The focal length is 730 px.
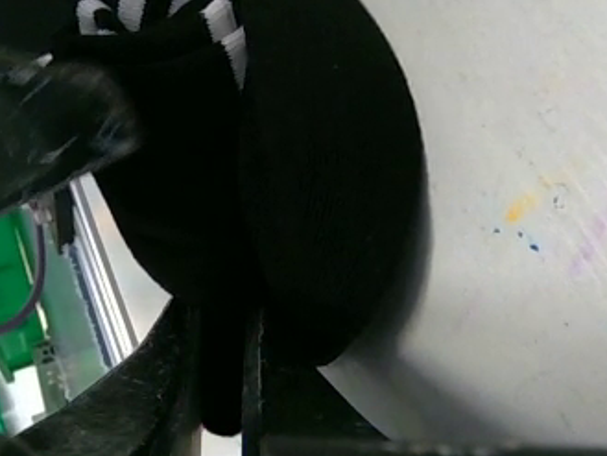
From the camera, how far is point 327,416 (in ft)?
0.273

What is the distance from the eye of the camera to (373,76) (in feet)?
0.315

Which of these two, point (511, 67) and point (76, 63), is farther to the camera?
point (76, 63)

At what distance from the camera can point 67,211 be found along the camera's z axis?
0.416 metres

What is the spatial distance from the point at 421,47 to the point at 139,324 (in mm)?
247

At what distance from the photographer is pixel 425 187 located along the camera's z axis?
9.6 cm

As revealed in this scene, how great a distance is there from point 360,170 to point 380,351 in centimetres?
3.5

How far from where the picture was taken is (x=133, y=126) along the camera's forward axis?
0.347 feet

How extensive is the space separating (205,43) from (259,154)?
18 mm

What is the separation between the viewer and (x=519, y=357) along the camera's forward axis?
88mm

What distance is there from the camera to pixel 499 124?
0.080m

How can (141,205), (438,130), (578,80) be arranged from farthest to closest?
(141,205), (438,130), (578,80)

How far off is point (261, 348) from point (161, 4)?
0.056 metres

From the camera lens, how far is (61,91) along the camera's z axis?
9.8 cm

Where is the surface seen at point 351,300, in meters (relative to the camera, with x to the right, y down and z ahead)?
(0.007, 0.011, 0.108)

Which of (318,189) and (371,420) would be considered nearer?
(318,189)

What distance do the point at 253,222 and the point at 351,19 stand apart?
32 millimetres

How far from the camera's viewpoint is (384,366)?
0.120 m

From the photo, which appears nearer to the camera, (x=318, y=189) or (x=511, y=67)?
(x=511, y=67)

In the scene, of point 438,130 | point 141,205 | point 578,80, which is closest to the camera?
point 578,80

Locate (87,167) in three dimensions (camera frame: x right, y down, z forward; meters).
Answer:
(-0.032, -0.009, 0.105)

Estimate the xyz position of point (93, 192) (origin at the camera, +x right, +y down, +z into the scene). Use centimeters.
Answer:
(-9.9, -1.7, 33.5)

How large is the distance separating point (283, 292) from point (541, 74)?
52mm
